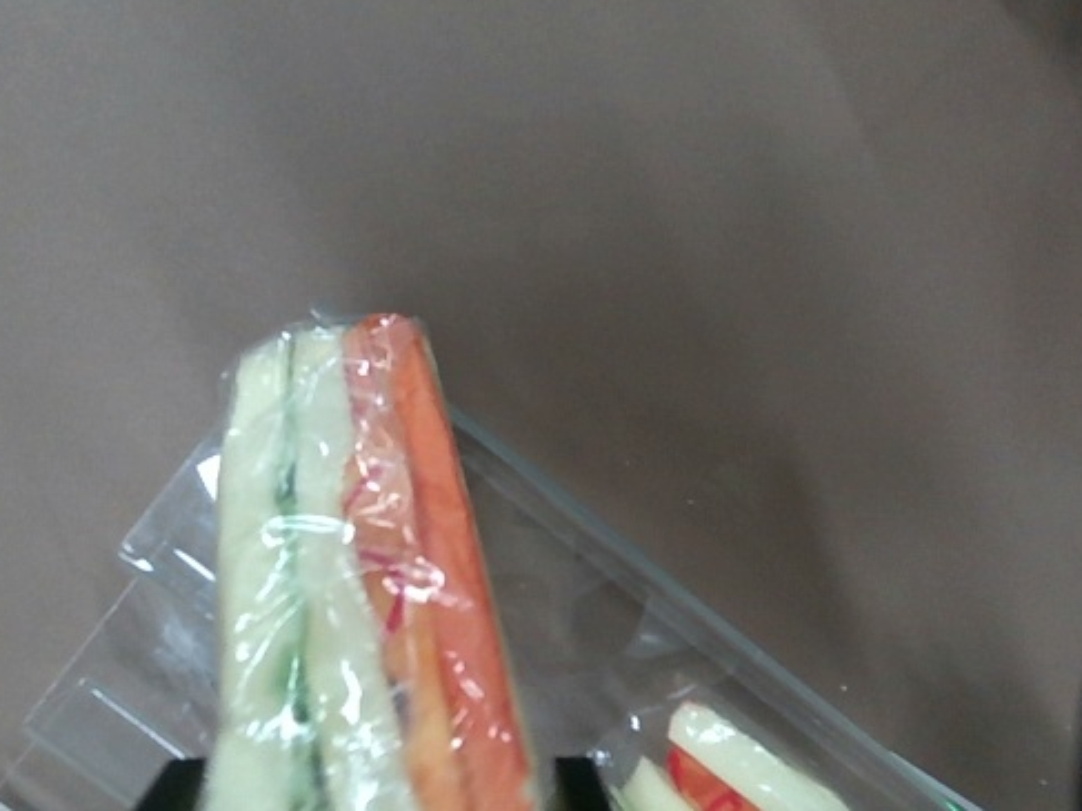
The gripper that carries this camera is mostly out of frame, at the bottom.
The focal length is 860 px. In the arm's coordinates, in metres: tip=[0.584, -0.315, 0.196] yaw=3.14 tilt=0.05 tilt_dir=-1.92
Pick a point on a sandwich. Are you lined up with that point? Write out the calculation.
Sandwich: pixel (365, 714)
Going straight down, the gripper lands at: (386, 786)
Offset right in the image ≈ -0.002 m
Offset up in the image ≈ 0.021 m
Image right, in the arm's axes = (cos(yaw), sin(yaw)) = (cos(3.14), sin(3.14)) = (-1.000, 0.002)
Image up, in the arm's axes = (-sin(yaw), cos(yaw)) = (-0.002, -1.000)
Move = offset right × image right + offset up × image up = -0.002 × (-1.000, 0.002) + 0.021 × (-0.002, -1.000) = (0.002, -0.021) m
Goal = tip + move = (0.584, -0.315) + (0.002, -0.021) = (0.586, -0.336) m
Distance to move = √(0.002² + (-0.021)²) = 0.021 m
Lined up (within 0.02 m)? 0.021 ≥ 0.02, so no
